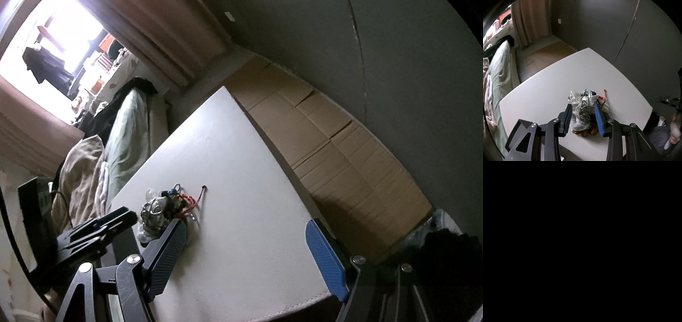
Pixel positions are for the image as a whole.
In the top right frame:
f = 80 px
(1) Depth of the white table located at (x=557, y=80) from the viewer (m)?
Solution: It's roughly 0.215 m from the lens.
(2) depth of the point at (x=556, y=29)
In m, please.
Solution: It's about 1.042 m away.
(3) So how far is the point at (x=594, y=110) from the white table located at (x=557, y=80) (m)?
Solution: That's roughly 0.134 m.
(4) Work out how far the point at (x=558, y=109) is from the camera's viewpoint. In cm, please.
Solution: Around 17.6 cm.
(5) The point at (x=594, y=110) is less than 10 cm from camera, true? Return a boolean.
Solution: False
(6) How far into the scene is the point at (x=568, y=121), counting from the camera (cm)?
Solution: The point at (x=568, y=121) sits about 8.4 cm away.
